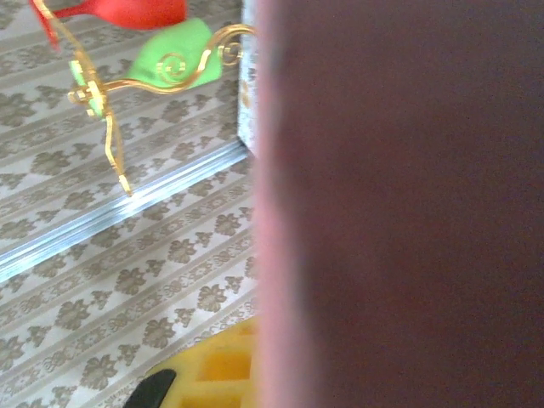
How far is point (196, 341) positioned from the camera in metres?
0.735

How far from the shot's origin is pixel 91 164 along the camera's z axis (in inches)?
27.76

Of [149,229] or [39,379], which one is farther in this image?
[149,229]

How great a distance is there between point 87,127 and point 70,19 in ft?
0.679

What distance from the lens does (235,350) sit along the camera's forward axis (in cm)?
7.1

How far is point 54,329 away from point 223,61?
2.206 ft

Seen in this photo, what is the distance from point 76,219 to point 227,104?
1.516 ft

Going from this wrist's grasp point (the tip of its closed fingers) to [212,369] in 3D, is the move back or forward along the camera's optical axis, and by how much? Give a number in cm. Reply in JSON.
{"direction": "back", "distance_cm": 2.1}

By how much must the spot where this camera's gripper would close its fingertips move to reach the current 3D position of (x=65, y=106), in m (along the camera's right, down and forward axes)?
(-0.365, -0.205, 0.479)

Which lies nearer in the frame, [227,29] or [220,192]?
[227,29]

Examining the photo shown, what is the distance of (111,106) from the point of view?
2.063 feet

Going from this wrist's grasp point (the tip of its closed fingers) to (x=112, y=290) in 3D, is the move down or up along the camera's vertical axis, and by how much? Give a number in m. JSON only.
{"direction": "down", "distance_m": 0.166}

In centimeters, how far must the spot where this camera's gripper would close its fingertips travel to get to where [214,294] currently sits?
73.3

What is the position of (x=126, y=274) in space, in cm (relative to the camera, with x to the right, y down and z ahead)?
(-35.3, 17.0, 78.6)

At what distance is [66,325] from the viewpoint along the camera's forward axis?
2.356 feet

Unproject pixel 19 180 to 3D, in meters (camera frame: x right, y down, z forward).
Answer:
(-0.485, -0.044, 0.625)

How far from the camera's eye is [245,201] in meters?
0.922

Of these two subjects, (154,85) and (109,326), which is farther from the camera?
(109,326)

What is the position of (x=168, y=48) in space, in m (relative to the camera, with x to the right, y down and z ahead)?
(-0.132, -0.193, 0.412)

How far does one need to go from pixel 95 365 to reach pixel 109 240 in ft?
0.923

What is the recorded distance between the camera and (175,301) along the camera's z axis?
771 millimetres

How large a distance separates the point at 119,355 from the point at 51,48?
0.597m

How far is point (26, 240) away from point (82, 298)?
0.187 metres

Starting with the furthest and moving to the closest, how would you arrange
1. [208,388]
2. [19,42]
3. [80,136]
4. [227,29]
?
[80,136] > [19,42] > [227,29] > [208,388]

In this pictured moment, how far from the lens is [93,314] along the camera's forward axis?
0.735 m

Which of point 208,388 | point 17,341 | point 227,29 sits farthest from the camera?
point 17,341

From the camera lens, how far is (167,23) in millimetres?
440
